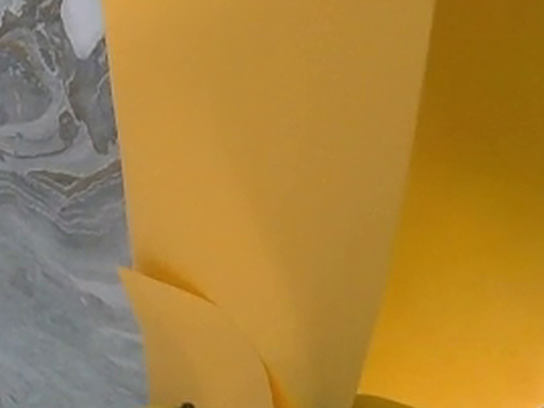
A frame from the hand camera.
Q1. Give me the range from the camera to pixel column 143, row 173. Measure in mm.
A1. Around 165mm.

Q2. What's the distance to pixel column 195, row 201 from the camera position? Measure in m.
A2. 0.149m from the camera.

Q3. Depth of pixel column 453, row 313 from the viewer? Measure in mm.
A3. About 116mm.

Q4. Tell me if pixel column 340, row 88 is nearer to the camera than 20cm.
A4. yes

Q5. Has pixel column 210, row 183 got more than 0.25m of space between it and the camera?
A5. no

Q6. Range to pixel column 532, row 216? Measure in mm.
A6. Its depth is about 109mm.

